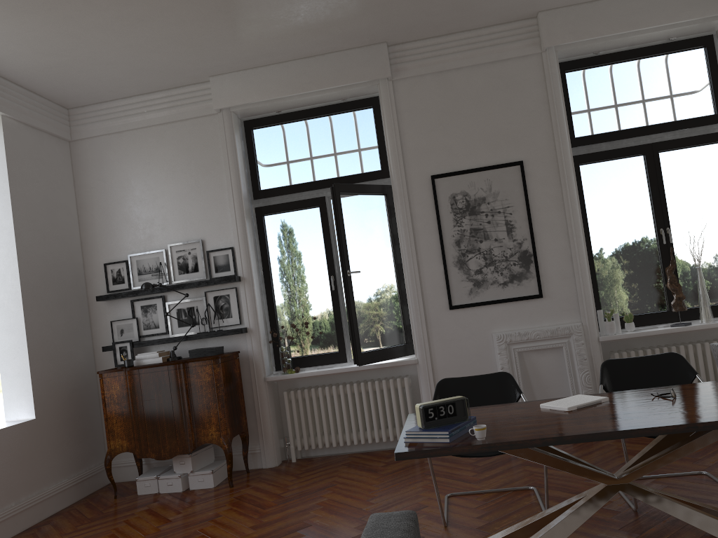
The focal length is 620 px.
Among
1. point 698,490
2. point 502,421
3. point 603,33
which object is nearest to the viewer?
point 502,421

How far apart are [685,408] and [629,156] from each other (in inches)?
142

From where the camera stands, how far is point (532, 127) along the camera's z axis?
19.5ft

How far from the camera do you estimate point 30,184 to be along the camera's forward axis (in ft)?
19.5

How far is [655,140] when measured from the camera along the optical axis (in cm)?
603

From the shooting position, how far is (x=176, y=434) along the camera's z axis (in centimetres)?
568

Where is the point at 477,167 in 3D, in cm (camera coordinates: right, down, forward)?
(114, -112, 601)

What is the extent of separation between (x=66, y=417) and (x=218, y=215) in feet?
8.05

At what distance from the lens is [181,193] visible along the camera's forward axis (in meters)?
6.46

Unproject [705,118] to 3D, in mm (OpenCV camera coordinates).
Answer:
(3321, -1570, 5954)

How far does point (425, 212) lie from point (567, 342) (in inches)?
71.6

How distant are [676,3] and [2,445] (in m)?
7.00

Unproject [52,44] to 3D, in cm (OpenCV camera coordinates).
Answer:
(-256, -199, 519)

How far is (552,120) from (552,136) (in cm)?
14

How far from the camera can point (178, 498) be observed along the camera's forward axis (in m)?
5.56

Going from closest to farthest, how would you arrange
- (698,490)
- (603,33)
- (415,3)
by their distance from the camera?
(698,490)
(415,3)
(603,33)

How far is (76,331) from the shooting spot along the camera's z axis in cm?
632

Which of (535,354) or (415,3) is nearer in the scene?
(415,3)

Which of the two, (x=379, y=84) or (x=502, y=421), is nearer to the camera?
(x=502, y=421)

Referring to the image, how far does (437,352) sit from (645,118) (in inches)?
120

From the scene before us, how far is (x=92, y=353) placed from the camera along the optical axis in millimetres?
6544

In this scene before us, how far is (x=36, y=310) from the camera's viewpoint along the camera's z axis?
5.76 meters
